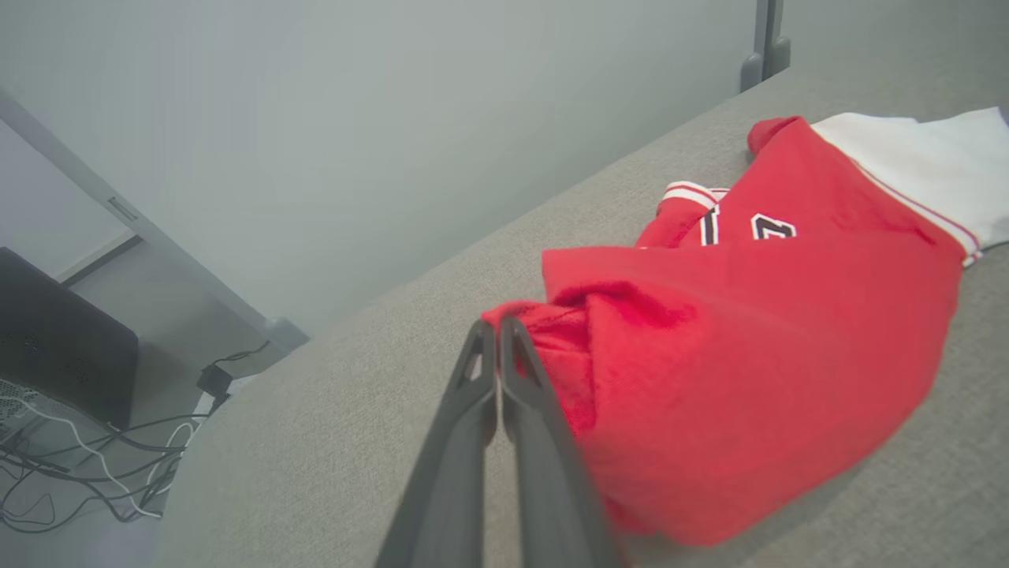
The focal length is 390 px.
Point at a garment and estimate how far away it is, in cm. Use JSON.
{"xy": [737, 336], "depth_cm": 12.6}
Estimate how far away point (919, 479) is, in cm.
14.0
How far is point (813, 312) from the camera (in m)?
0.152
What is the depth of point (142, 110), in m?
0.381
